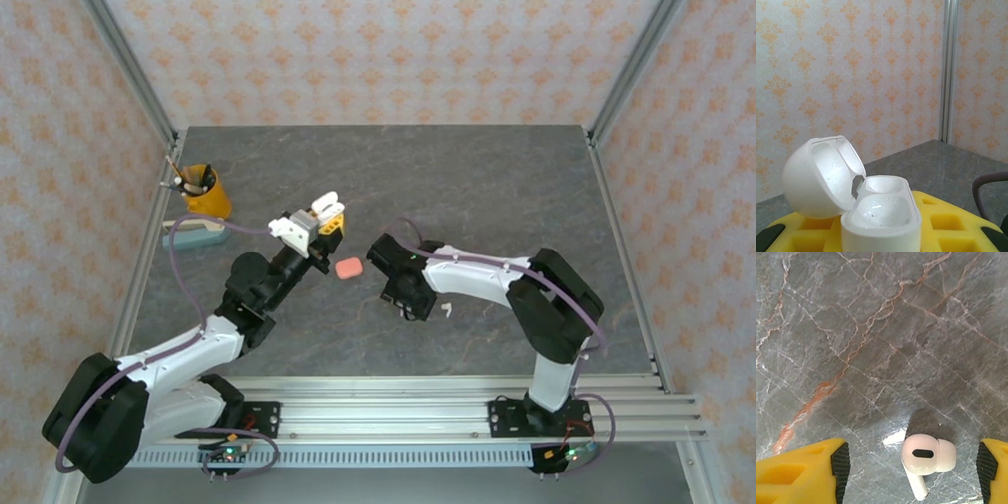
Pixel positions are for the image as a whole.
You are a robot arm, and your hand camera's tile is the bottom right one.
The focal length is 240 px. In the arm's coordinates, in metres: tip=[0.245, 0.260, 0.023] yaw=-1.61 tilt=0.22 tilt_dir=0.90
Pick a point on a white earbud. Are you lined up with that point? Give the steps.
White earbud: at (925, 454)
Where the gripper would land: (913, 449)
Error right in the image ≈ 0.005 m
Error up in the image ≈ 0.002 m
Image right, in the arm's axes = (cos(yaw), sin(yaw)) = (cos(-1.61), sin(-1.61)) = (-0.039, -0.999)
Image up, in the arm's axes = (-sin(yaw), cos(yaw)) = (0.999, -0.039)
Move = error right · image right + error up · image up = 0.005 · (-0.039, -0.999) + 0.002 · (0.999, -0.039) = (0.002, -0.005) m
New position = tip + move = (0.245, 0.260) + (0.002, -0.005) = (0.247, 0.255) m
Length of the move = √(0.002² + (-0.005)²) = 0.005 m
Lined up (within 0.02 m)? 0.005 < 0.02, so yes
